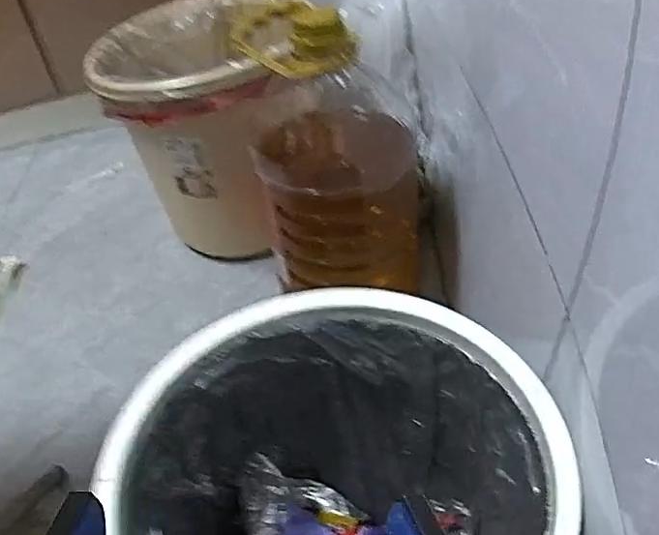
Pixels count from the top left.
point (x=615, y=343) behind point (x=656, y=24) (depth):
6.7 cm
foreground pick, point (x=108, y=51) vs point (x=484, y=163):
point (x=484, y=163)
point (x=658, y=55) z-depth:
16.8 cm
